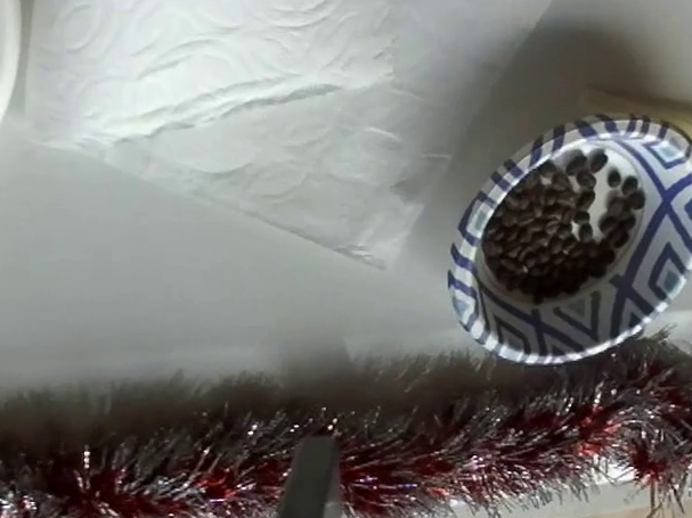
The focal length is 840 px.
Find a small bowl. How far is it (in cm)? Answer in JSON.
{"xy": [558, 331], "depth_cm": 48.0}
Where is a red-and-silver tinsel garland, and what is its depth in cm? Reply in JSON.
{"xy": [472, 432], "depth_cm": 52.3}
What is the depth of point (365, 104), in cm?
38.9
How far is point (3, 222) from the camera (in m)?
0.378
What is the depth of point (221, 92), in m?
0.365
